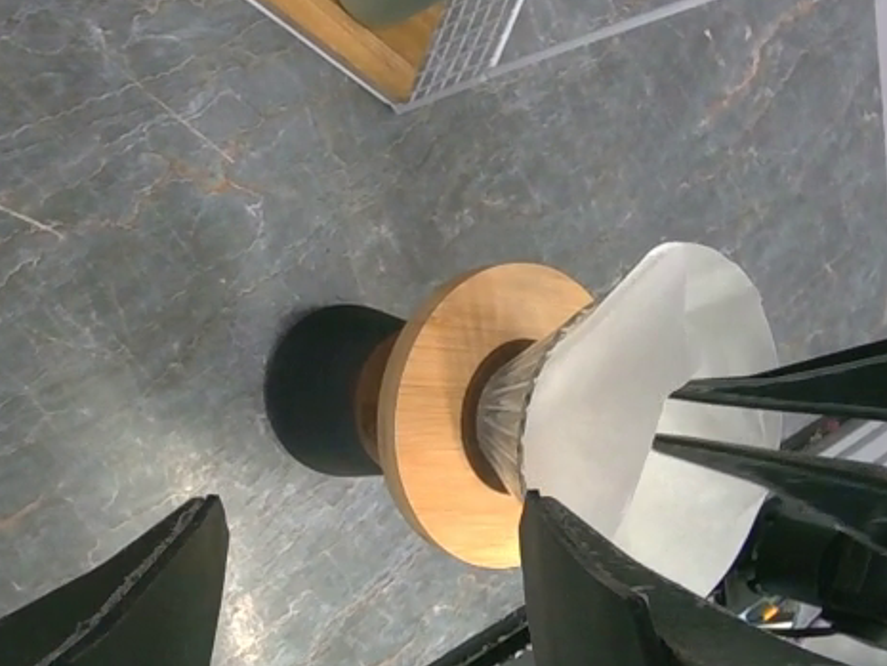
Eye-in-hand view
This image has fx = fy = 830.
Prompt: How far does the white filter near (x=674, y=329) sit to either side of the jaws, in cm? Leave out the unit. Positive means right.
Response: +9.3

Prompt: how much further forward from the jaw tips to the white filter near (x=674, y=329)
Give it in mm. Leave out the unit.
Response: 101

